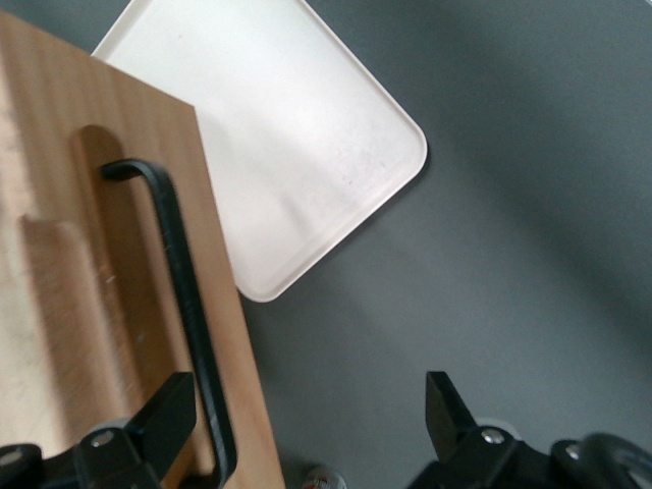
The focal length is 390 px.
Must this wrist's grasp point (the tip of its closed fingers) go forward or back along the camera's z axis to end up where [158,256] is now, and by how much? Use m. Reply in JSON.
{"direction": "forward", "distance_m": 0.049}

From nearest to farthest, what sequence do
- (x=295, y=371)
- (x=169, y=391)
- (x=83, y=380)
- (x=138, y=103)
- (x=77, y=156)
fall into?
(x=169, y=391) → (x=83, y=380) → (x=77, y=156) → (x=138, y=103) → (x=295, y=371)

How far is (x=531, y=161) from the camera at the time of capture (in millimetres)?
380

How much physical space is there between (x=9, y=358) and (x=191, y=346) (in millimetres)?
69

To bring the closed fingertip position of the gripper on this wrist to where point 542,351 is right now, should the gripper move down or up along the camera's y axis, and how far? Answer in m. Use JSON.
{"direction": "down", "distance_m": 0.055}

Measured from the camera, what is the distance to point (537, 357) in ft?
1.30

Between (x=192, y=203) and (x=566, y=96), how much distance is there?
0.35m

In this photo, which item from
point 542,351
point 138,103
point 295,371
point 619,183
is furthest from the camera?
point 295,371

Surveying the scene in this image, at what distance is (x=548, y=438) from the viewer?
0.40 m

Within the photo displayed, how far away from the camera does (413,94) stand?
0.40 meters

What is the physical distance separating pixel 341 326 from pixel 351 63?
287 millimetres

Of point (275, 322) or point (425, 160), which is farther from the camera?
point (275, 322)

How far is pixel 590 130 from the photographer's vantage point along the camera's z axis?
36.4 centimetres

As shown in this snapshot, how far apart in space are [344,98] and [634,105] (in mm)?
271

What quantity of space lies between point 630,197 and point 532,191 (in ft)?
0.28

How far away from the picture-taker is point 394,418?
44.3 centimetres

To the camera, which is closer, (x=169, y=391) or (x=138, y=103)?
(x=169, y=391)

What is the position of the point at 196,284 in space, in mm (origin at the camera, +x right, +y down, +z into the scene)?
(-66, 19, 192)

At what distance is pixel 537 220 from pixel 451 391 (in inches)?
12.59

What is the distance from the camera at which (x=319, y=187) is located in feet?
1.43

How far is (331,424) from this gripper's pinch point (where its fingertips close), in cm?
34.8

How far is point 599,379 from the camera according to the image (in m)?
0.39

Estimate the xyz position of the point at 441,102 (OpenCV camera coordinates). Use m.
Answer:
(0.112, -0.144, 0.395)

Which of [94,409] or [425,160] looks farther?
[425,160]

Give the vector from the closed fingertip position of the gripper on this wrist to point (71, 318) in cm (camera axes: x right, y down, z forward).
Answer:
(-9.3, -2.4, 0.0)

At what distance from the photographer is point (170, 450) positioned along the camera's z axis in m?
0.12

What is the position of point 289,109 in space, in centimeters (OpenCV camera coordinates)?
(-4.5, -15.1, 43.6)
